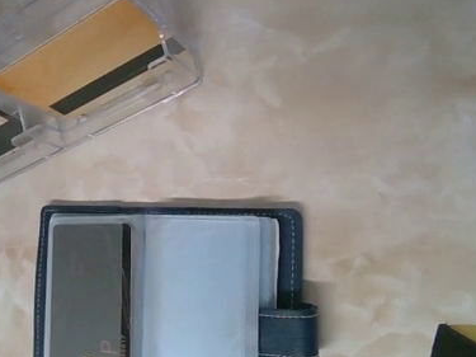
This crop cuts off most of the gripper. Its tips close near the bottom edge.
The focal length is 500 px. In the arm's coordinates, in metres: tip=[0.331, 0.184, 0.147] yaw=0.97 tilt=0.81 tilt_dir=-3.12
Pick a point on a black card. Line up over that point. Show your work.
Black card: pixel (90, 277)
Going straight down, the gripper lands at: (359, 293)
Error right in the picture ≈ -0.136 m
Error up in the picture ≈ 0.004 m
Picture right, in the arm's axes = (cos(yaw), sin(yaw)) = (cos(0.97), sin(0.97)) = (0.565, 0.825)
Picture up, in the arm's axes = (-sin(yaw), cos(yaw)) = (-0.825, 0.565)
Move = error right * picture right + error up * picture up = -0.136 * (0.565, 0.825) + 0.004 * (-0.825, 0.565) = (-0.080, -0.110) m
Goal = tip + move = (0.331, 0.184) + (-0.080, -0.110) = (0.251, 0.074) m
Distance to move = sqrt((-0.080)^2 + (-0.110)^2) = 0.136 m
Lined up to begin with (within 0.02 m)? 0.136 >= 0.02, so no
